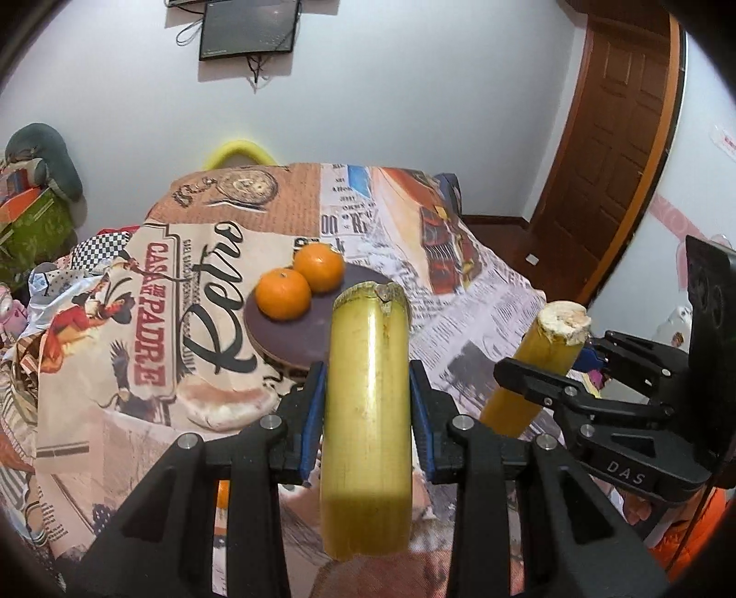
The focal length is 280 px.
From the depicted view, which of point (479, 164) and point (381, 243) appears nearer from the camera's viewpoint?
point (381, 243)

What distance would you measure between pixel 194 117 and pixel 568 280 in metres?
2.347

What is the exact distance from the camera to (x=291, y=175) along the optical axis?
1.863 ft

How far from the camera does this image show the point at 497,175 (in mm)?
1675

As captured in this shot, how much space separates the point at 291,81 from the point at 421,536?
4.600ft

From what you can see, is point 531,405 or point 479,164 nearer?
point 531,405

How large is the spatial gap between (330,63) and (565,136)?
1.669 meters

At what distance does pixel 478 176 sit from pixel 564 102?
990 mm

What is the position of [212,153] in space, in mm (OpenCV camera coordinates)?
(-703, -638, 1012)

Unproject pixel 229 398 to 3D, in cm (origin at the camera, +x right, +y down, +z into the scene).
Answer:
(-12.6, 9.1, 22.1)

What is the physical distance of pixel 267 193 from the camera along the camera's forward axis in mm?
508

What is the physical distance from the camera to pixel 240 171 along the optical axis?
52.5 centimetres

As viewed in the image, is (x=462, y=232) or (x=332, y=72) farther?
(x=332, y=72)

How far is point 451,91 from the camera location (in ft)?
3.834

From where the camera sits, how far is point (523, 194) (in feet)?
6.189

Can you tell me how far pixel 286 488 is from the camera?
0.183 m

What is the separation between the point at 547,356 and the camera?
0.408 ft
